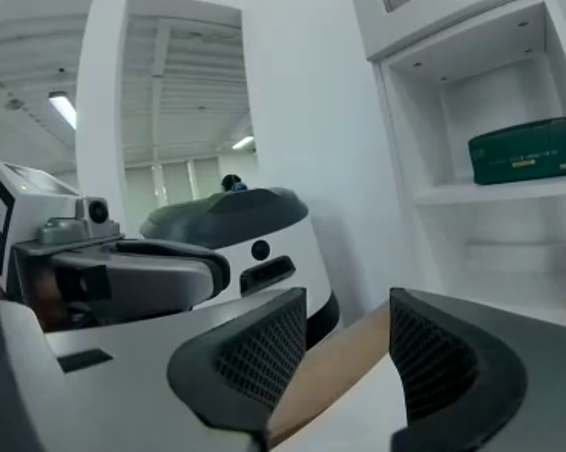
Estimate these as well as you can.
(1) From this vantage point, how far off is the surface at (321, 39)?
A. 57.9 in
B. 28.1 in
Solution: B.
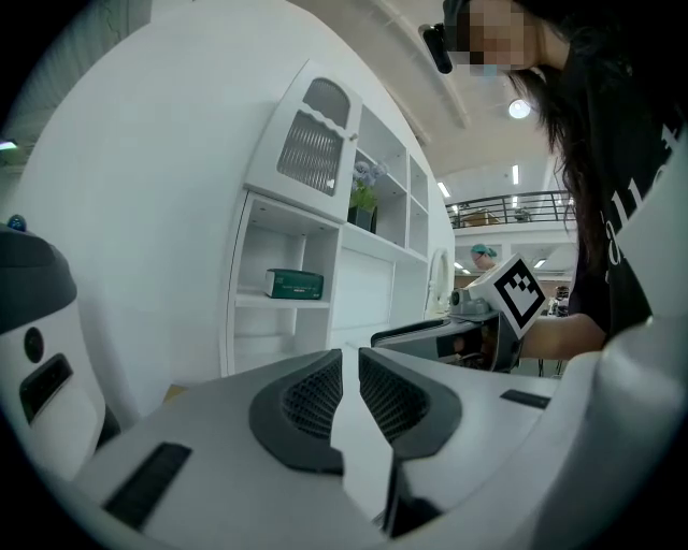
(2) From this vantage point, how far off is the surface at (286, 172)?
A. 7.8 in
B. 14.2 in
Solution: B.
